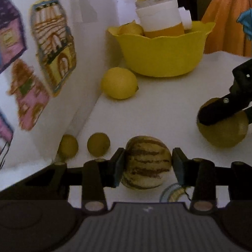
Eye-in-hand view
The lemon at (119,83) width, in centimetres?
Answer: 6.5 cm
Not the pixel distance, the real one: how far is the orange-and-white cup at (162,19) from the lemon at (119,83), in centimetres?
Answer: 14.4 cm
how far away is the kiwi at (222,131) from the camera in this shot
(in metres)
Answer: 0.177 m
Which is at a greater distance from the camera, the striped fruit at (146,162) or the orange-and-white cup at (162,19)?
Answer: the orange-and-white cup
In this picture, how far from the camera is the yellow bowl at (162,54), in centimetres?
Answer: 31.4 cm
